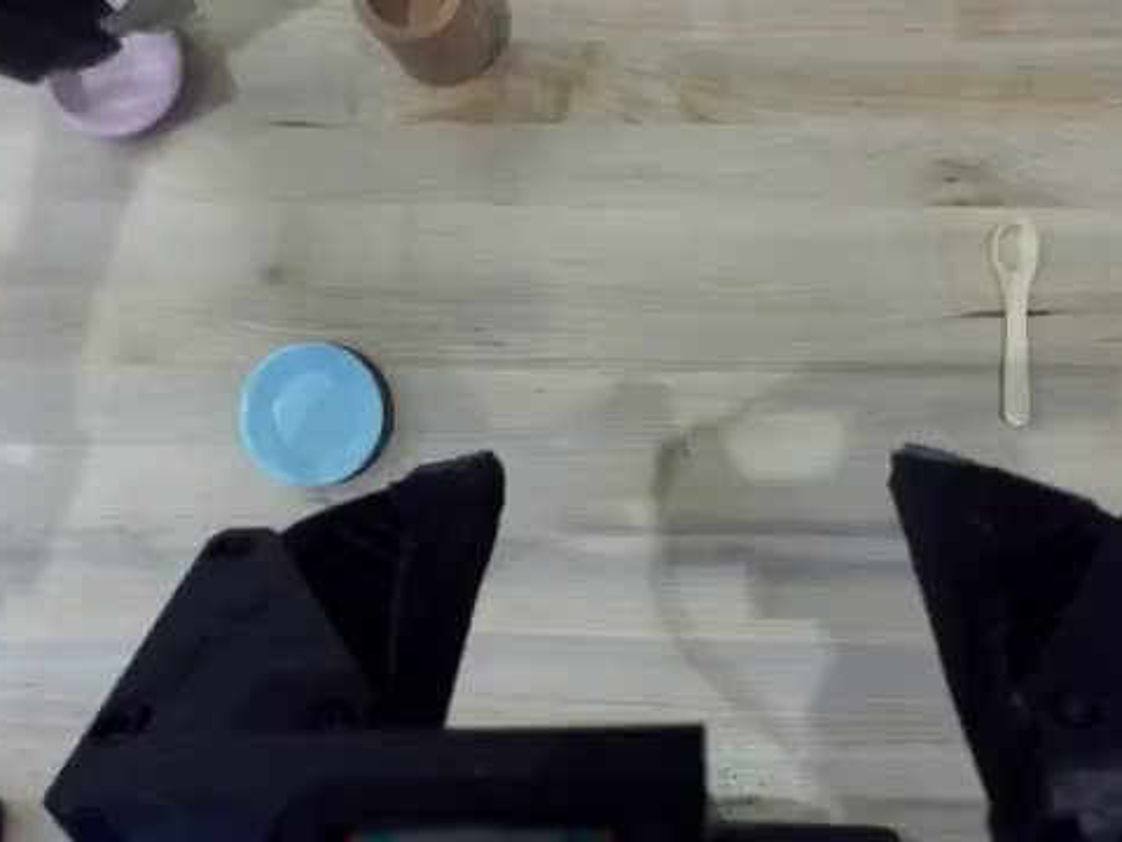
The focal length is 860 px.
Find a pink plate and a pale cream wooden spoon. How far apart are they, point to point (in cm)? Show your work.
Pink plate: pixel (115, 97), depth ≈ 47.8 cm
Pale cream wooden spoon: pixel (1015, 277), depth ≈ 46.1 cm
Gap in the image plane ≈ 50.7 cm
Depth gap = 47.8 - 46.1 = 1.7 cm
Total distance = √(gap in the image plane² + depth gap²) = √(50.7² + 1.7²) = 50.7 cm
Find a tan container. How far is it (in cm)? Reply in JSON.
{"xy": [442, 36], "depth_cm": 42.6}
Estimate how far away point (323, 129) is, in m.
0.478
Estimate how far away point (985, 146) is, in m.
0.464
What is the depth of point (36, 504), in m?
0.480
